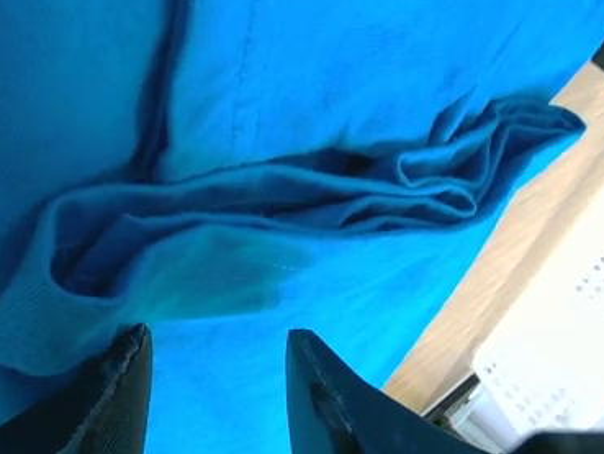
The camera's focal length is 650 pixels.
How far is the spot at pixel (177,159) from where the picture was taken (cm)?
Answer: 11.3 cm
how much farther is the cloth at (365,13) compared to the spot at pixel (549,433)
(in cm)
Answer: 8.8 cm
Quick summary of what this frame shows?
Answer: Two dark gripper fingers are over a folded, rumpled blue cloth on a light wooden surface, with a white perforated object off to the right.
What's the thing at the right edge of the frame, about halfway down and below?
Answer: A white object with rows of small holes
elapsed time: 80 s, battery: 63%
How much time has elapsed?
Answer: 80 s have elapsed.
